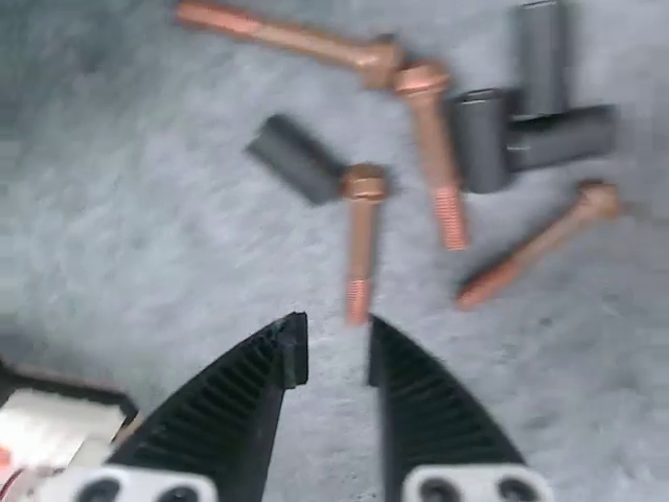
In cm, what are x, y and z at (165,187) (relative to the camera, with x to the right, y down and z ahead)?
(-7.3, -2.6, 19.3)

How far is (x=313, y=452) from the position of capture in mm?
261

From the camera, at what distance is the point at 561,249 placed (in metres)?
0.200

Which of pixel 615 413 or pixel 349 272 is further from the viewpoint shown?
pixel 615 413

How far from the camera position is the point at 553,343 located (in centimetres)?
22.2

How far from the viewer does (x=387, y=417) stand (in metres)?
0.093

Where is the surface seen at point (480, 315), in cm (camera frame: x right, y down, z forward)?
(6.2, 2.9, 21.6)

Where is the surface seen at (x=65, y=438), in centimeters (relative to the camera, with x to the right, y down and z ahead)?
(-14.1, 9.5, 23.9)

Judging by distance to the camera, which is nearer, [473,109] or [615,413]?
[473,109]

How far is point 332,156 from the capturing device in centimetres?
18.4

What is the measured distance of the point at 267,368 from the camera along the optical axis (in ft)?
0.358

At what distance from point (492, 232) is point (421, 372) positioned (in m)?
0.109

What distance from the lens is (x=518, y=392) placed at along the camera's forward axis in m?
0.236

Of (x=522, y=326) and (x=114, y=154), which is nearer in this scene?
(x=114, y=154)

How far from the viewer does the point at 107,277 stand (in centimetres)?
21.3

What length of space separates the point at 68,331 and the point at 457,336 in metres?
0.186

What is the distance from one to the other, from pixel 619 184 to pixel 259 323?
6.46 inches

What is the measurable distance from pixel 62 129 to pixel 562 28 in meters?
0.183

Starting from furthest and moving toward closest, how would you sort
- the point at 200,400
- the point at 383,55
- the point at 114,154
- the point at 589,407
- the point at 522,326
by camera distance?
the point at 589,407 → the point at 522,326 → the point at 114,154 → the point at 383,55 → the point at 200,400

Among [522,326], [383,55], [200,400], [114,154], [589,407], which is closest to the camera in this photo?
[200,400]

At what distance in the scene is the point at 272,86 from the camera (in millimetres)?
174

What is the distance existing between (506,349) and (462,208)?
0.078 metres

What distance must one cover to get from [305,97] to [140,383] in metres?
0.168
